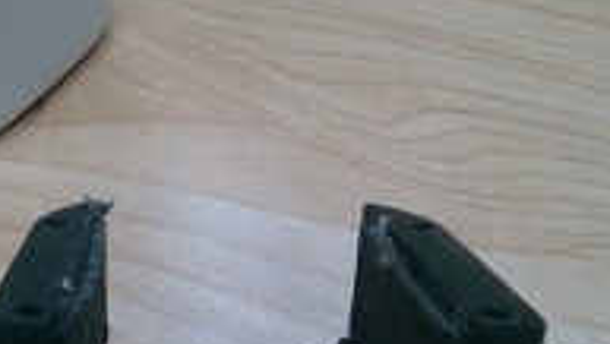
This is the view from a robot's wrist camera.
[request] How do the surface at column 567, row 134 and the surface at column 431, row 339 compare, which is closer to the camera?
[reply] surface at column 431, row 339
[request] At what distance from the camera does the surface at column 181, row 282 appear in centimetres? No need to be exact.
[reply] 14
[request] What is the Euclidean distance between the surface at column 431, row 339 and the surface at column 567, row 134 in centimetres? No need to be exact.
[reply] 11
[request] Give an estimate of the distance between the surface at column 156, row 298 and the surface at column 472, row 168. (in centimetres) No need to be exact.
[reply] 8
[request] Straight-line distance, the surface at column 181, row 282 to the surface at column 115, row 124 in centimetres? No need to be exact.
[reply] 5
[request] Check if the surface at column 156, row 298 is closer to camera than the surface at column 447, row 121.
[reply] yes
